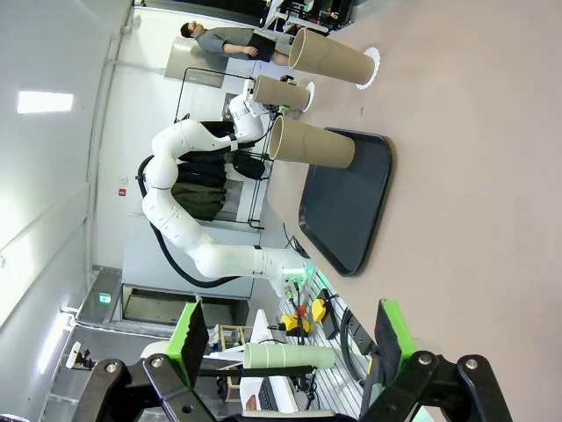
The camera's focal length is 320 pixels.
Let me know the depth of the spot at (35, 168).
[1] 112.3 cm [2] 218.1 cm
2
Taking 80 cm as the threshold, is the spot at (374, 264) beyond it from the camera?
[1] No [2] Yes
1
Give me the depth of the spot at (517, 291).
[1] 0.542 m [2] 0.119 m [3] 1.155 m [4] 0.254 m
4
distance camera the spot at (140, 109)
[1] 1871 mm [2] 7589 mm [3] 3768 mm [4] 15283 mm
3
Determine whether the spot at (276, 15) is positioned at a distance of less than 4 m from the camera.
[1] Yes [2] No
1
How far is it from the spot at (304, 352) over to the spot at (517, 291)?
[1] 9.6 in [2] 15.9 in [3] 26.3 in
3
